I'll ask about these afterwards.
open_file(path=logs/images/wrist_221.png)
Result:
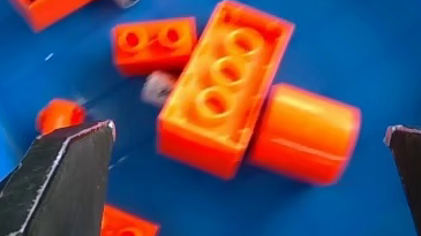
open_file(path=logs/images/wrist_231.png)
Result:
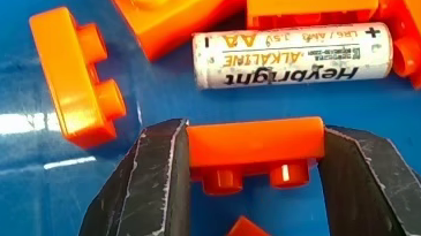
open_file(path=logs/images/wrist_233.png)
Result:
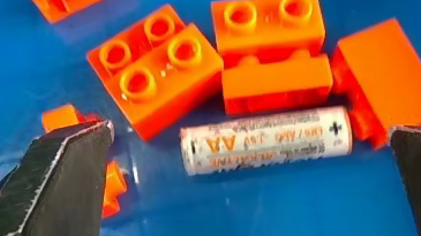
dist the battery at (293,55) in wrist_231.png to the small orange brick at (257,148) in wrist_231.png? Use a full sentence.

The vector from the battery at (293,55) in wrist_231.png to the small orange brick at (257,148) in wrist_231.png has a length of 2.3 centimeters.

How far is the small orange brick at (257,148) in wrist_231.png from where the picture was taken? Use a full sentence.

The estimated depth of the small orange brick at (257,148) in wrist_231.png from the camera is 10.0 centimeters.

